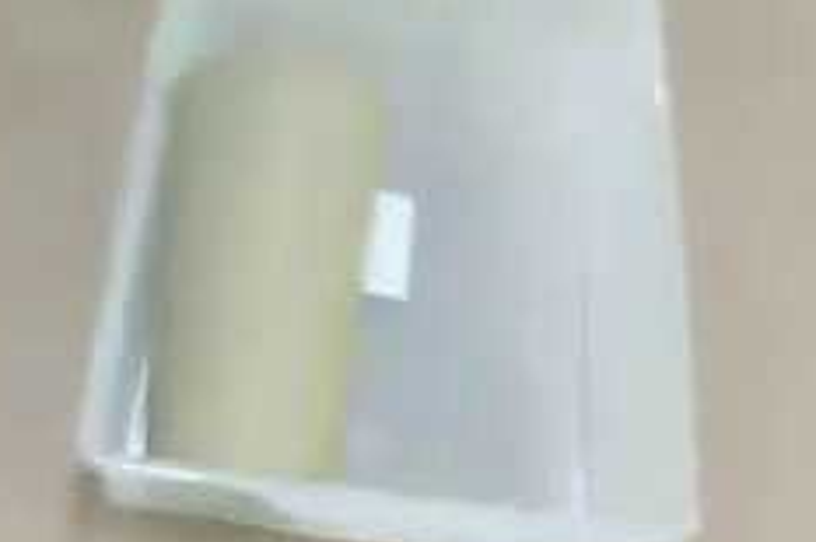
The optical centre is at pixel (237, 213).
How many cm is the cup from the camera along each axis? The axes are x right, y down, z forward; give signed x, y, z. 1.0, 0.5, 44.1
